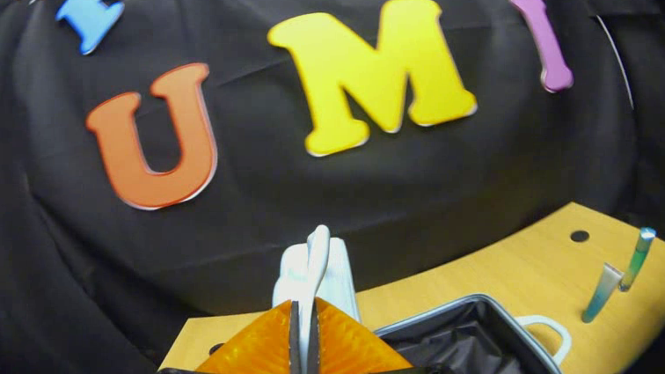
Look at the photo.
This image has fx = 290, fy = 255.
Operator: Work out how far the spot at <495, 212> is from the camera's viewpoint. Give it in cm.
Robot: 57.1 centimetres
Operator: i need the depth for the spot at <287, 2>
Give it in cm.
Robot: 42.2 centimetres
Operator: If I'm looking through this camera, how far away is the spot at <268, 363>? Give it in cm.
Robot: 7.2 centimetres
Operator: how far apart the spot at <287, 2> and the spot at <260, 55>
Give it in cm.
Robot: 14.0 centimetres
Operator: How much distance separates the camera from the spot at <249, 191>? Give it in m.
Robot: 0.516 metres
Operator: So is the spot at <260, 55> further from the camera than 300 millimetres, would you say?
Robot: yes
